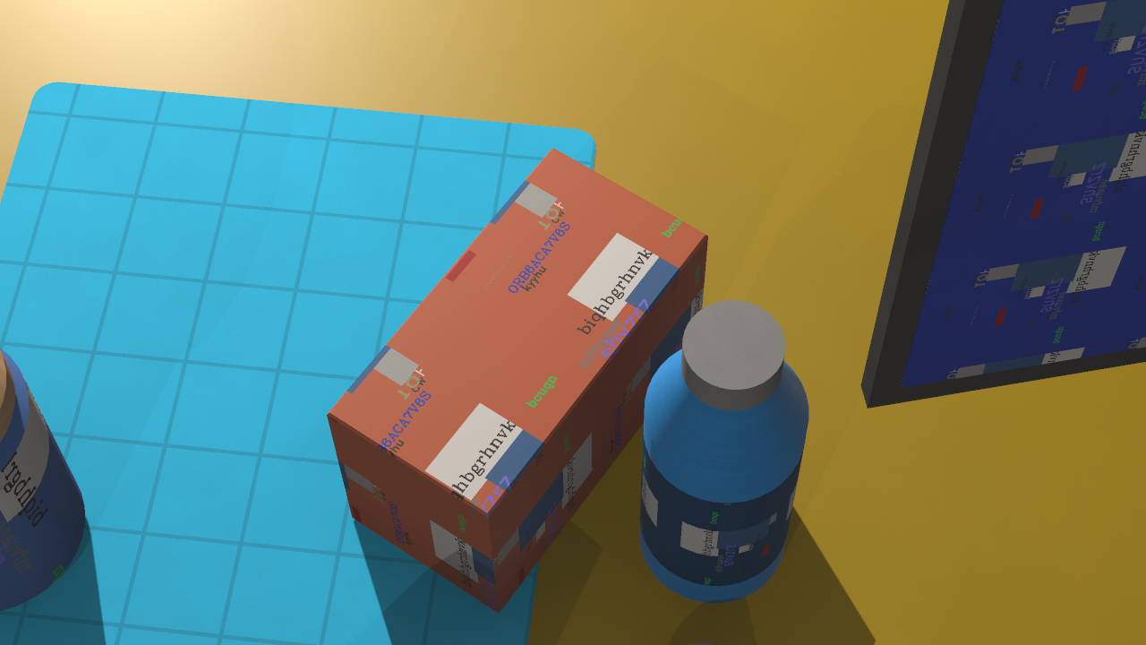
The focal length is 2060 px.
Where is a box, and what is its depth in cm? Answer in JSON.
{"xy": [518, 377], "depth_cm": 65.7}
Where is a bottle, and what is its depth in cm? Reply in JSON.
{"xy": [722, 455], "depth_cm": 61.6}
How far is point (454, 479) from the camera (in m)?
0.639
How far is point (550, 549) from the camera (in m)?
0.713
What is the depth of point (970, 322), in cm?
58.6
